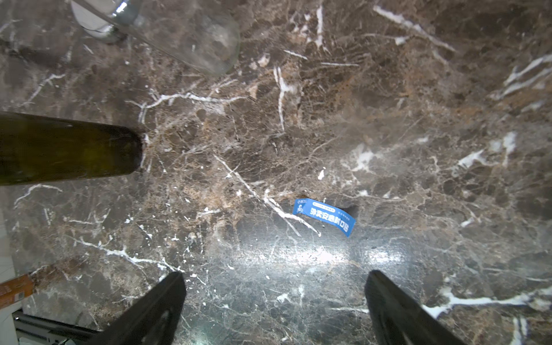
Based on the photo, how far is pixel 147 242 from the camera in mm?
334

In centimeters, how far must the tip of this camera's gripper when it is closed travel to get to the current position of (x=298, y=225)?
14.7

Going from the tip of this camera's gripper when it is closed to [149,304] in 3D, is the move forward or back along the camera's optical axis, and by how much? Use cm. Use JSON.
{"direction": "back", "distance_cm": 2.4}

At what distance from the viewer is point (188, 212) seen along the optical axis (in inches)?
11.70

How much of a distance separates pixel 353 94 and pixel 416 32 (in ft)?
0.238

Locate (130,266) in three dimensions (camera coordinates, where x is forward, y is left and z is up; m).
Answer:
(0.355, 0.266, -0.164)

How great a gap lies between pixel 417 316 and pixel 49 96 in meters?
0.636

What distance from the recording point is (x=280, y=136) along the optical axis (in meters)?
0.237

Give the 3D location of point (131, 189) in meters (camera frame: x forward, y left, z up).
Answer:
(0.336, 0.250, -0.029)

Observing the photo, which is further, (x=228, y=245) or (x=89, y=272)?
(x=89, y=272)

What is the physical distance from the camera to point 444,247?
190mm

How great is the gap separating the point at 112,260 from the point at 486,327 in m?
0.549

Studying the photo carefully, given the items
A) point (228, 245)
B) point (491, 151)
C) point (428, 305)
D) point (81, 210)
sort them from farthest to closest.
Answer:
point (81, 210)
point (228, 245)
point (428, 305)
point (491, 151)

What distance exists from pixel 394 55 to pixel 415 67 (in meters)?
0.022

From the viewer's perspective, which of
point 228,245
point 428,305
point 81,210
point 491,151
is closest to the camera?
point 491,151

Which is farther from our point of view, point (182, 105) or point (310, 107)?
point (182, 105)

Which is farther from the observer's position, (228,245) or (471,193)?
(228,245)

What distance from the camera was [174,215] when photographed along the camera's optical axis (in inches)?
12.11

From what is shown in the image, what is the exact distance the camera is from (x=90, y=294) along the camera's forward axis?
16.05 inches

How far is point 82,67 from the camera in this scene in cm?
35.4

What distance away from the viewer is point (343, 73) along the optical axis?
0.679 feet

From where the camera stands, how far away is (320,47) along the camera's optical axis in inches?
8.38

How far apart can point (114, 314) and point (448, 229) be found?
0.572 meters

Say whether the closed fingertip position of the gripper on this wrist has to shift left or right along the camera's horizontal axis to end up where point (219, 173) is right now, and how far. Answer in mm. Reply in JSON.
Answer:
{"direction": "left", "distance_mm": 79}

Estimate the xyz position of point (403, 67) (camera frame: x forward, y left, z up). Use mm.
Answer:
(189, -126, 95)

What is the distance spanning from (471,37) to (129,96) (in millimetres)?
440

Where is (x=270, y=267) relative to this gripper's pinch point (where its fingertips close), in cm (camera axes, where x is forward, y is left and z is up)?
(16.2, 0.7, -6.9)
